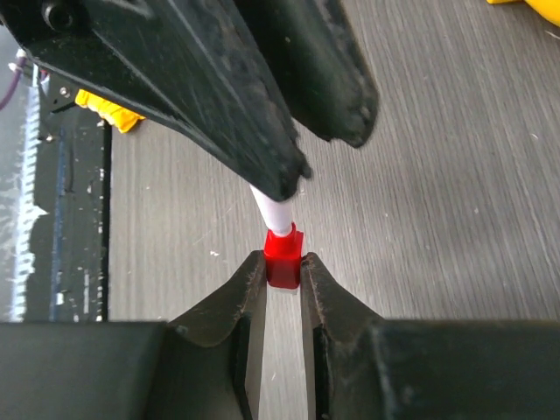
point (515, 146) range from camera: 0.221 meters
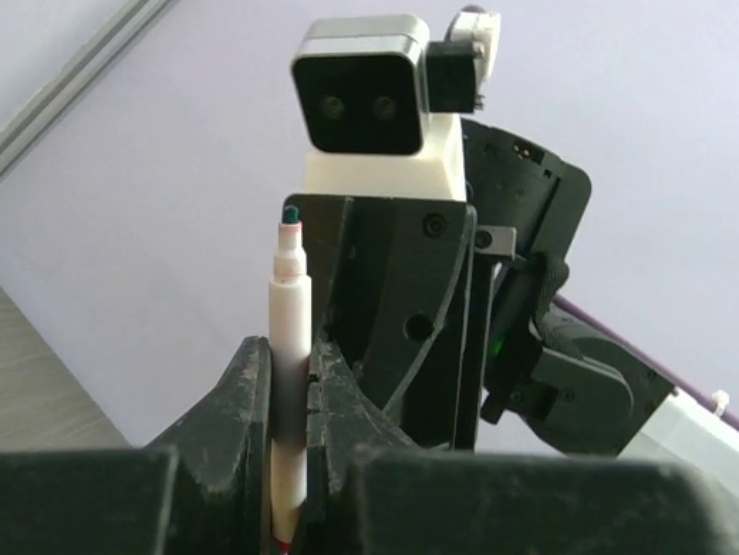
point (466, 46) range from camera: 0.199 meters
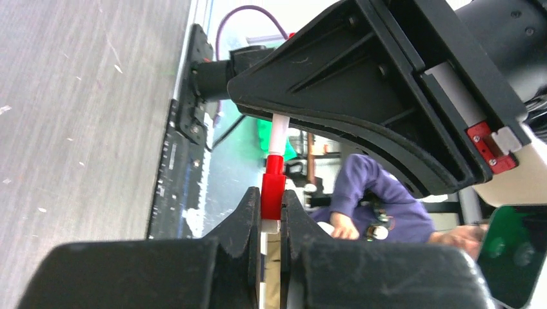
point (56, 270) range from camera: 0.032 meters
